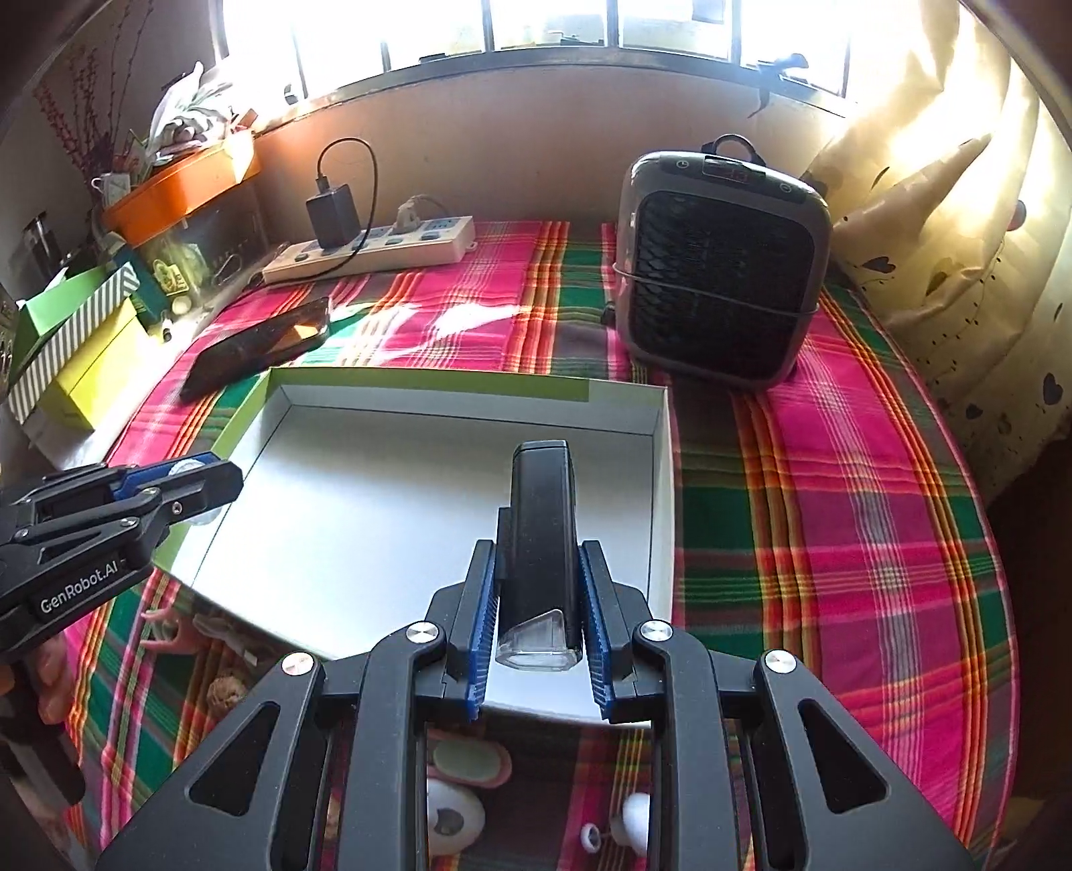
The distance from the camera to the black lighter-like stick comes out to 4.2 inches.
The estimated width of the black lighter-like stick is 0.8 inches.
